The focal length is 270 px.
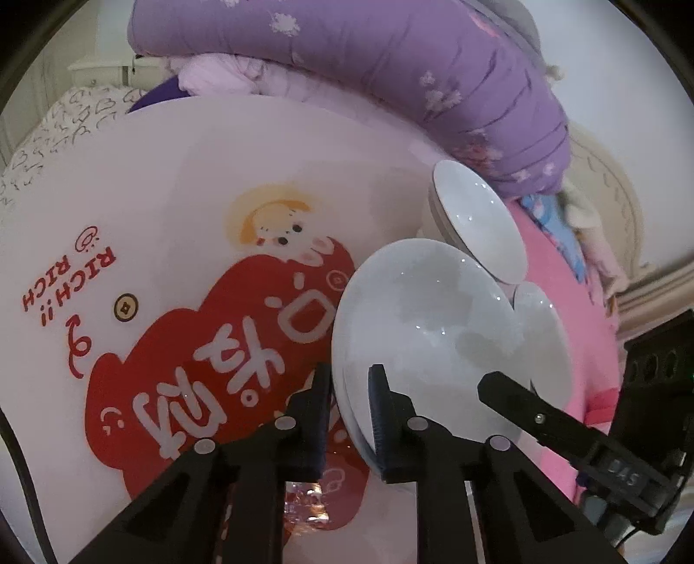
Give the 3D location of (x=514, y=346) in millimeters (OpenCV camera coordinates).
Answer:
(127, 35, 178)

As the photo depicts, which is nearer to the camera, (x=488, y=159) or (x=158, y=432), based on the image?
(x=158, y=432)

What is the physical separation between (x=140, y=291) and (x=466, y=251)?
23.1 cm

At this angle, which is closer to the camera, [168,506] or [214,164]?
[168,506]

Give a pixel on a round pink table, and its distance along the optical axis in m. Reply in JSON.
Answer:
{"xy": [173, 195], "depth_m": 0.169}

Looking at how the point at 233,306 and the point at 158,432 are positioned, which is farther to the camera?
the point at 233,306

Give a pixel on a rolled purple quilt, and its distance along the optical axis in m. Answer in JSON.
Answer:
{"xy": [390, 65], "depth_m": 0.333}

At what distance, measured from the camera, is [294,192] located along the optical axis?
219mm

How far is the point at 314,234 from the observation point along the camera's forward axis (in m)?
0.213

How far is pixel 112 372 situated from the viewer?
0.387ft

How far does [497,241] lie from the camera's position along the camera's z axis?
252 millimetres

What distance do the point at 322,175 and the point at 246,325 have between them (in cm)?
15.6

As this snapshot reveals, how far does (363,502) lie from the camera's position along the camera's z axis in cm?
15.4

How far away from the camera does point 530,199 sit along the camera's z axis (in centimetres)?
80.5

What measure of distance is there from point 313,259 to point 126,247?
0.459 ft

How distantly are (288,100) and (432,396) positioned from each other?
0.335 metres

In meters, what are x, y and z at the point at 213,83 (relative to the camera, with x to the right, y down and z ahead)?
(-0.267, -0.443, 0.390)

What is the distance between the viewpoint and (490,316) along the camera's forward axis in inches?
7.27

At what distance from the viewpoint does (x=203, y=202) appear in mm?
179

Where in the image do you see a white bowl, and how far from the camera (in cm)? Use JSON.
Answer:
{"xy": [430, 321], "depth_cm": 19.0}
